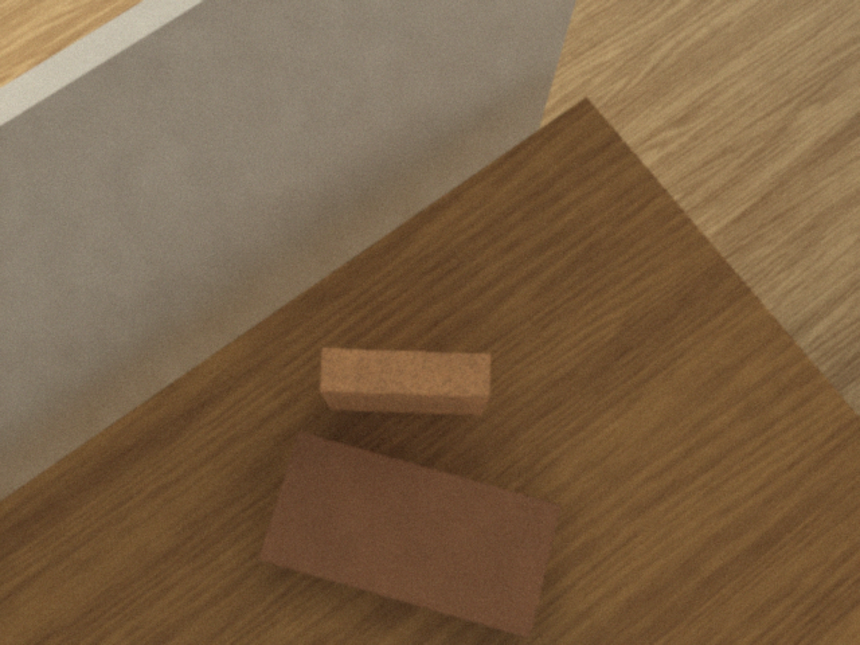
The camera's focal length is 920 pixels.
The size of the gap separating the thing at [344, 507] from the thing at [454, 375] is 0.030 m.
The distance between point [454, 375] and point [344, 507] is 0.158 m.
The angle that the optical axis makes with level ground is 76 degrees.
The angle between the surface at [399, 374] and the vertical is 90 degrees.
